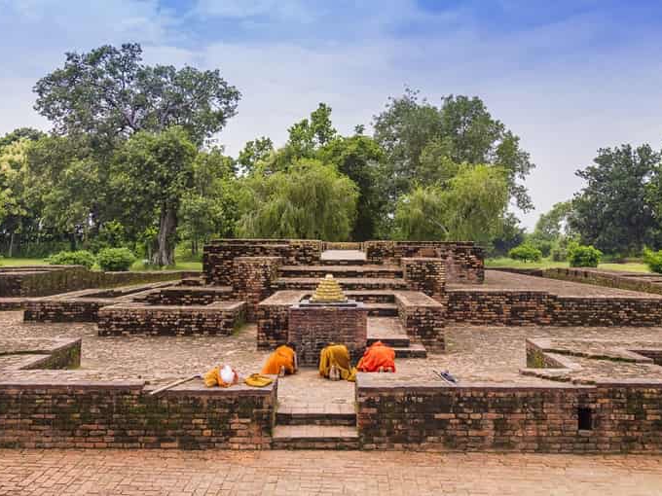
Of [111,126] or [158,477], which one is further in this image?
[111,126]

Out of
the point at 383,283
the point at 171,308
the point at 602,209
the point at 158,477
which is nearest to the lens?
the point at 158,477

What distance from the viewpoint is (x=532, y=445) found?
459 cm

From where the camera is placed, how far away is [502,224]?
81.4ft

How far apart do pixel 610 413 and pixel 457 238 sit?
62.7ft

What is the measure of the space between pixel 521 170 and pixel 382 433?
111 ft

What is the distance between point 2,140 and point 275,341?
143ft

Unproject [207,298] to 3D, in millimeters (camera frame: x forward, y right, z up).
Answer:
(11605, -2898, -1184)

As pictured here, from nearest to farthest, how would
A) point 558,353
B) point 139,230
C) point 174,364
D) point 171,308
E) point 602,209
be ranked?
point 558,353
point 174,364
point 171,308
point 139,230
point 602,209

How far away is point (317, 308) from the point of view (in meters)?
7.37

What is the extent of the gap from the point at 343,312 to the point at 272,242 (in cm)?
685

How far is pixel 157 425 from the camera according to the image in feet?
15.4

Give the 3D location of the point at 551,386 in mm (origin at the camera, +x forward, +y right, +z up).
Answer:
(4682, 2160, -1358)

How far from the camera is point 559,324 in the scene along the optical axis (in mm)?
10693

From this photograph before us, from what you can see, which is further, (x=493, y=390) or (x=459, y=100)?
(x=459, y=100)

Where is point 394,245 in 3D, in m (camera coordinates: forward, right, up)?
(14.62, 1.93, 0.07)

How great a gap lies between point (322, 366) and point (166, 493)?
2949 mm

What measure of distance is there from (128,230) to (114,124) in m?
6.18

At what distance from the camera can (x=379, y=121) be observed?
3533 cm

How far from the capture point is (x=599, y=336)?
9.18m

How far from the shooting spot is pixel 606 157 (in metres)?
47.1

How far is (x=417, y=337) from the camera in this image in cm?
811

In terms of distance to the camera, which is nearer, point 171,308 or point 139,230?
point 171,308
